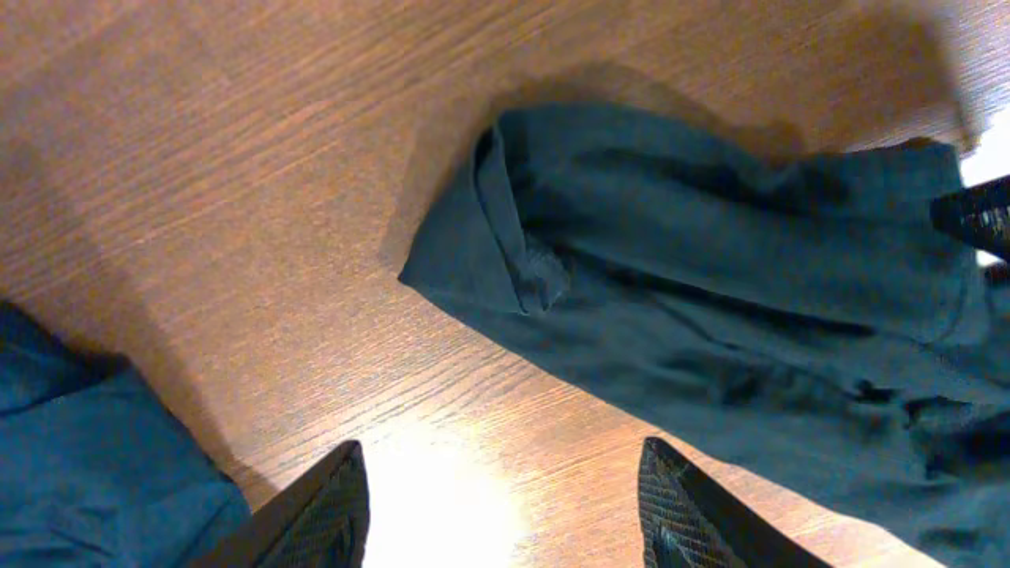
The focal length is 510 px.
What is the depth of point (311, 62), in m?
0.26
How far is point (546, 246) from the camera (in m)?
0.26
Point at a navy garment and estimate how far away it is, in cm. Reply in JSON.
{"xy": [745, 294], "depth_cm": 26.2}
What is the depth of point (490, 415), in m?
0.31
